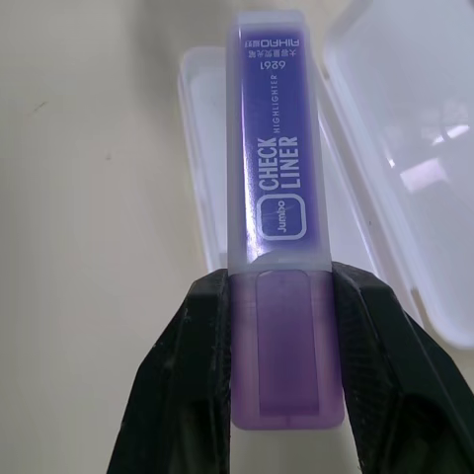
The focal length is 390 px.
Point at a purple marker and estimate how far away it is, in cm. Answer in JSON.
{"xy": [284, 351], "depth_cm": 8.3}
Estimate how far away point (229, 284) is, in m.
0.09
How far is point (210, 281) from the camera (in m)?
0.09
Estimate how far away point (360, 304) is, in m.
0.07
